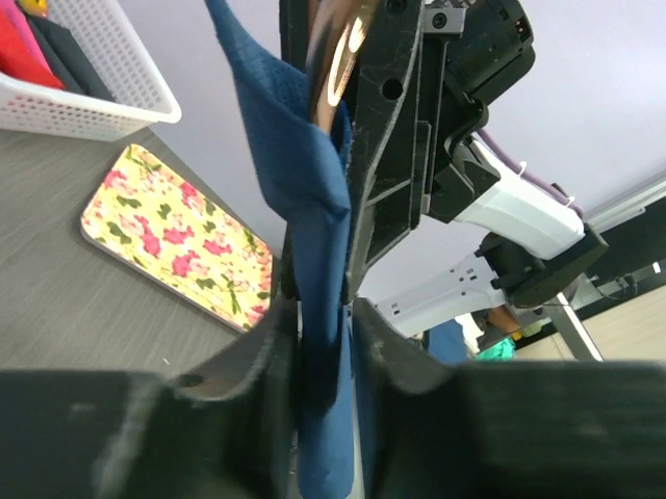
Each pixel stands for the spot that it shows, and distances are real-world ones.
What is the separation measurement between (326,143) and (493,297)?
1.487ft

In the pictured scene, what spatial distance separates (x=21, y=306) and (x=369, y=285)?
0.66m

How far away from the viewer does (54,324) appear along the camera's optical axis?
38.8cm

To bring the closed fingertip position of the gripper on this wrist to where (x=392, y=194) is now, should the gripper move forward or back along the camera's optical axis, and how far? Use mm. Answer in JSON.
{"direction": "forward", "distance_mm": 35}

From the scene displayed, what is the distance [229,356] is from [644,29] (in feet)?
2.66

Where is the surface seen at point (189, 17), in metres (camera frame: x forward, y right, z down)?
(0.638, -0.227, -0.371)

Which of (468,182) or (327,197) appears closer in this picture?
(327,197)

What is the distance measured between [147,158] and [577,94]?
0.70 metres

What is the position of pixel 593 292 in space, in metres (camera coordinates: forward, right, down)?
(0.933, 0.599, 0.094)

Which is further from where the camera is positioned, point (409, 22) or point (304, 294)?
point (409, 22)

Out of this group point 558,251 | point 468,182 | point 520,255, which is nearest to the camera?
point 468,182

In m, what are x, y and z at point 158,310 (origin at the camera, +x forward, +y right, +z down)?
(0.498, -0.214, 0.072)

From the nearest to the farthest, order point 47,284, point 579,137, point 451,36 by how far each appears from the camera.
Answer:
point 451,36 → point 47,284 → point 579,137

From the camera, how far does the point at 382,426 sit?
2.87 inches

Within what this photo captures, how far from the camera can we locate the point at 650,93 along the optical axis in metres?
0.67

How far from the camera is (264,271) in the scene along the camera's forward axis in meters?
0.73

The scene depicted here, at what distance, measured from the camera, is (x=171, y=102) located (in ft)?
1.88

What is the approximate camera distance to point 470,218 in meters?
0.36

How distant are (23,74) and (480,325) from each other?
1.49 m

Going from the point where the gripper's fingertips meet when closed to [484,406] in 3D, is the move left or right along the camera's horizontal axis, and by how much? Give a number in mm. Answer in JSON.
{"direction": "right", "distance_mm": 16}

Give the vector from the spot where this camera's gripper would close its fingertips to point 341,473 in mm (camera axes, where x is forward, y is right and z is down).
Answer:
(15, 7, 72)

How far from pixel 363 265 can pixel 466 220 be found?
0.743 ft

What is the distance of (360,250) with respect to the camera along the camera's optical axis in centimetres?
15.4

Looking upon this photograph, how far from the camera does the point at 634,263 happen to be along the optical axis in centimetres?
89.2

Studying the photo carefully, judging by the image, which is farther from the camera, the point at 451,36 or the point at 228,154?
the point at 228,154

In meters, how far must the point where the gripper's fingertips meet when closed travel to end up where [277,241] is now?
0.71

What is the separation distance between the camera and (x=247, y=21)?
0.64 metres
